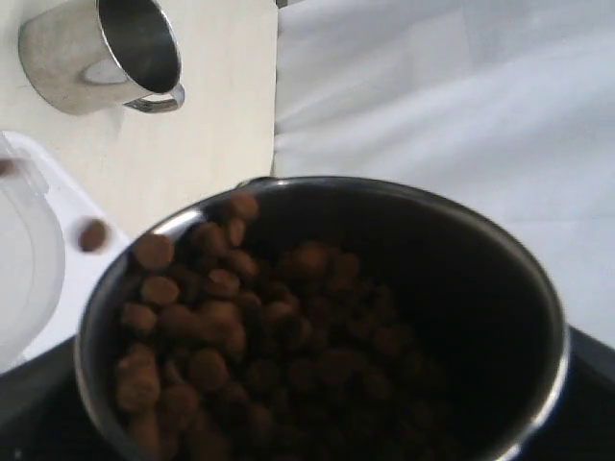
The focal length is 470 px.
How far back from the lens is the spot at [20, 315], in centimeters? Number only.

14.1

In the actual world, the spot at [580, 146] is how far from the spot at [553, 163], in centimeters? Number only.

3.4

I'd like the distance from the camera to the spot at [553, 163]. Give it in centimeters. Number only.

54.3

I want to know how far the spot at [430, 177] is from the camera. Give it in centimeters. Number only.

59.2

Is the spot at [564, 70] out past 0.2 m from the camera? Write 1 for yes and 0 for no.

1

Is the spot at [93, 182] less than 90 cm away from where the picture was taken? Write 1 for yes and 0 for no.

1

